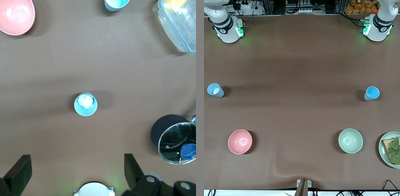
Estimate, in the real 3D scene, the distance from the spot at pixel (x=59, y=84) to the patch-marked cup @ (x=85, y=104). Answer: About 12.6 cm.
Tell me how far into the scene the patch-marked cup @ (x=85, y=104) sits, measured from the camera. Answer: About 56.8 cm.
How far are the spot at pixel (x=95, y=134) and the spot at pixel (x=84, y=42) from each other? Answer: About 36.0 cm.
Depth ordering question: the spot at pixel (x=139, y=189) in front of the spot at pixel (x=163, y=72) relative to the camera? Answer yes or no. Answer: Yes.
